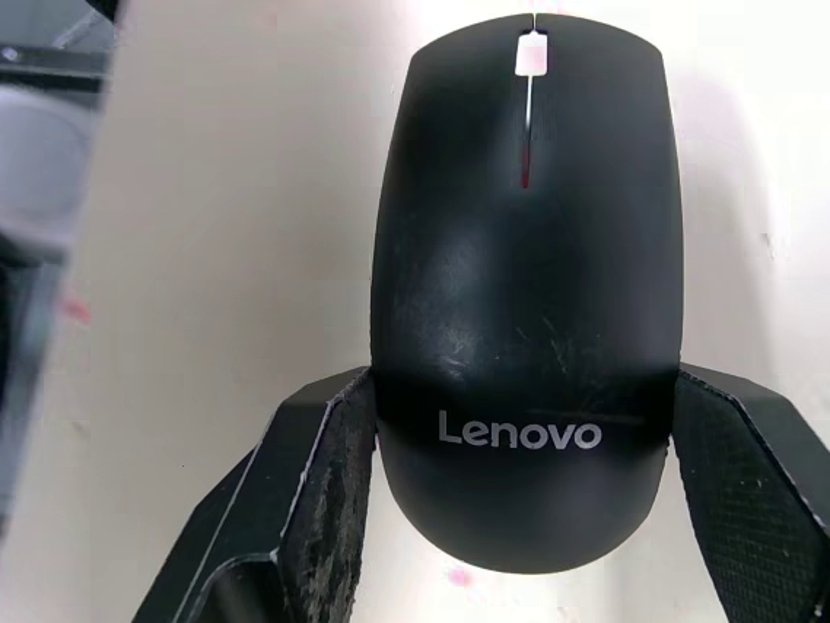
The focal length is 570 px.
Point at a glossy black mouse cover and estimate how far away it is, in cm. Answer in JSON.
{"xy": [527, 312], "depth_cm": 9.3}
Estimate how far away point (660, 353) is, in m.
0.10
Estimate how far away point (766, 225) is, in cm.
14.8
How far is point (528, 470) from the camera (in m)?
0.09
